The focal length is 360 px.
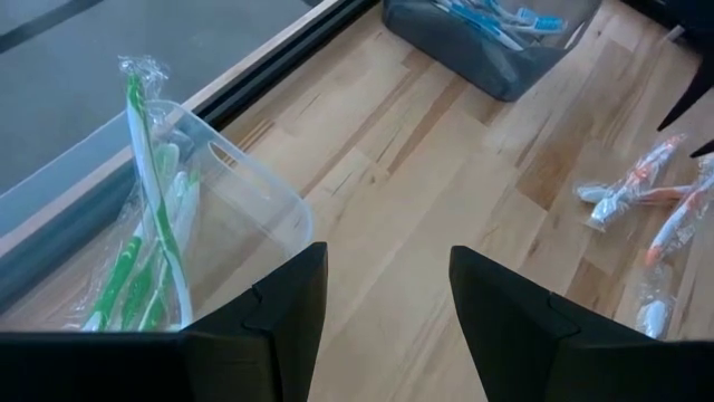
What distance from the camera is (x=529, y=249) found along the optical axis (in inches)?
12.37

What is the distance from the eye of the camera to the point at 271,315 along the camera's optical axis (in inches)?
2.56

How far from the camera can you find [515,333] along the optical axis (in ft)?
0.231

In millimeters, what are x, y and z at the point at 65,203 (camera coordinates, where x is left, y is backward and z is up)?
(196, -238, 0)

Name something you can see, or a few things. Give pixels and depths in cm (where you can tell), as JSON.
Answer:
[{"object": "green brushes", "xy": [151, 235], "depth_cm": 22.9}, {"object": "clear bin", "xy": [240, 190]}]

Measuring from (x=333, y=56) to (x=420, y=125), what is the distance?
11.5 centimetres

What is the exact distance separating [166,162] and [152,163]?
1.6 centimetres

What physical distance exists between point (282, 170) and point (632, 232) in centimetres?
32.9

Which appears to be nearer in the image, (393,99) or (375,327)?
(375,327)

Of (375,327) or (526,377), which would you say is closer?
(526,377)

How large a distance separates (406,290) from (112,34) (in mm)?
1645

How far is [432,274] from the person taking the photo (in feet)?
0.956

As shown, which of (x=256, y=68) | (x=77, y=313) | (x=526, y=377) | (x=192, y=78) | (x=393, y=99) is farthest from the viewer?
(x=192, y=78)

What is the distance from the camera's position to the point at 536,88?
39.8cm

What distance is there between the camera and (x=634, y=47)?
1.499ft

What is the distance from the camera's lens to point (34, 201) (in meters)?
0.219

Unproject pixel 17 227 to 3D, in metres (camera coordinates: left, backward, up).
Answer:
(0.211, -0.221, -0.014)

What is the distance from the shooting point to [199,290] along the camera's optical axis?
0.843ft
